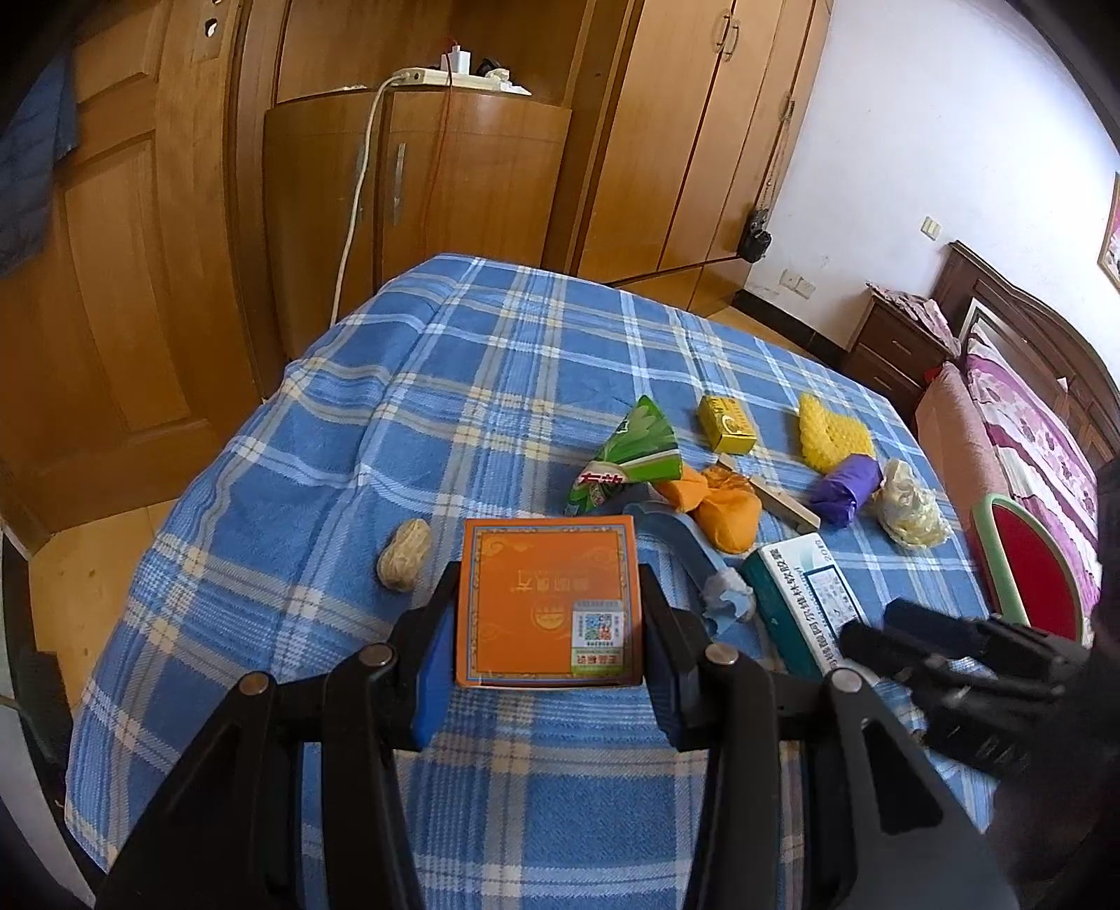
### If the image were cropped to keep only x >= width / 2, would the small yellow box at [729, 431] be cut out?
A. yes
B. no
B

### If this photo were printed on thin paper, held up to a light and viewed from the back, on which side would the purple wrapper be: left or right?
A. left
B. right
A

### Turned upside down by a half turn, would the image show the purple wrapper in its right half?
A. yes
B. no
B

